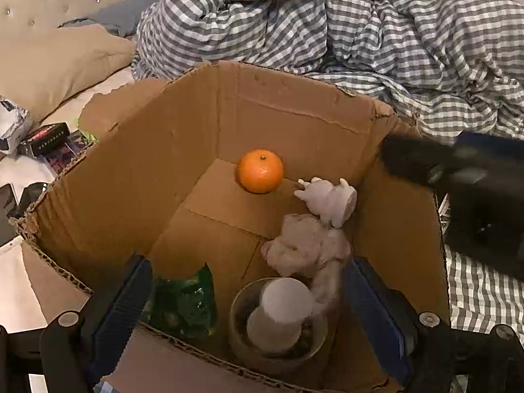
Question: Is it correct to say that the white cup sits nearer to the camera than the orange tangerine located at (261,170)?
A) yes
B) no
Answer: A

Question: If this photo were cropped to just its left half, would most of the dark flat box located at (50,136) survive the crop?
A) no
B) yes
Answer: B

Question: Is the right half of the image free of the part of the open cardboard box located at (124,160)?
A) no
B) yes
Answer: B

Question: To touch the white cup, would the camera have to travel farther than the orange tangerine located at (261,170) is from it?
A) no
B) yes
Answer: A

